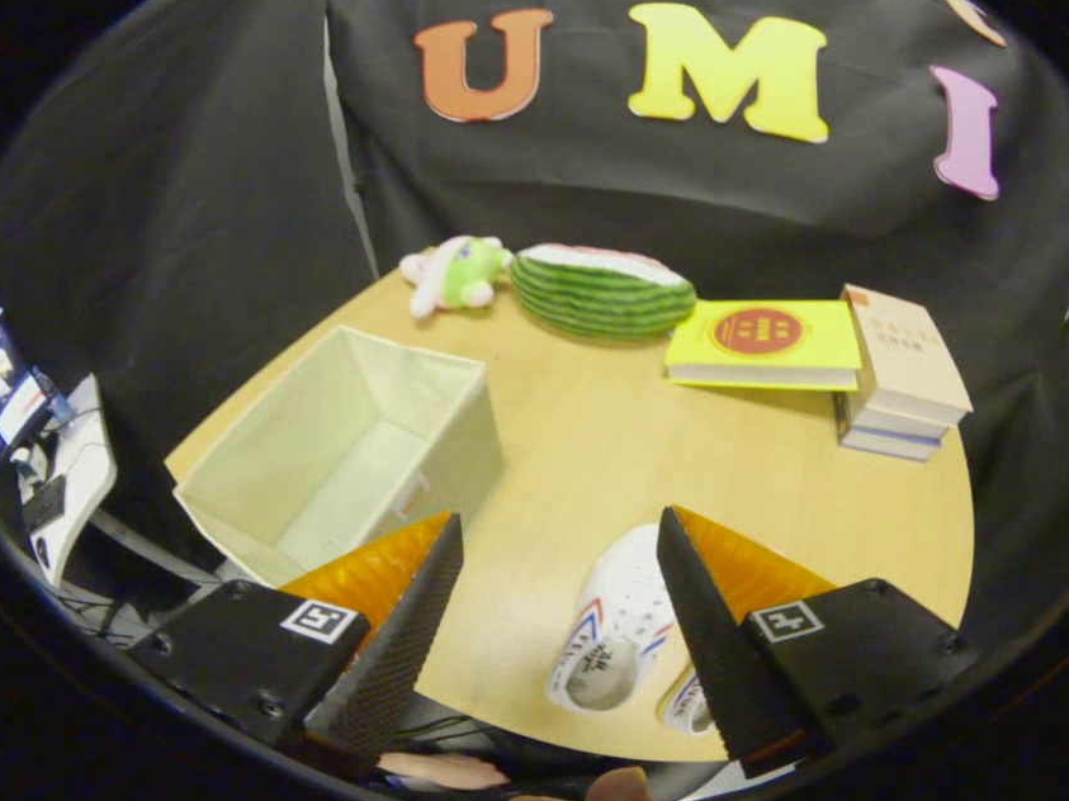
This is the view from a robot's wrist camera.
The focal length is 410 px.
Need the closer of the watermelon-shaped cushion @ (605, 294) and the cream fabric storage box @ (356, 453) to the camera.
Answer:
Between the watermelon-shaped cushion @ (605, 294) and the cream fabric storage box @ (356, 453), the lens is nearest to the cream fabric storage box.
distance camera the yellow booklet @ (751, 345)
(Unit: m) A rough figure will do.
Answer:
The estimated depth of the yellow booklet @ (751, 345) from the camera is 0.51 m.
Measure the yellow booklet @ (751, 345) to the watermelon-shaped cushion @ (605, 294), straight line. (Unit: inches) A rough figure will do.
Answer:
The real-world distance between the yellow booklet @ (751, 345) and the watermelon-shaped cushion @ (605, 294) is approximately 8 in.
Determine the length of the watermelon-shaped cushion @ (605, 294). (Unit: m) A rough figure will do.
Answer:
The overall length of the watermelon-shaped cushion @ (605, 294) works out to 0.28 m.
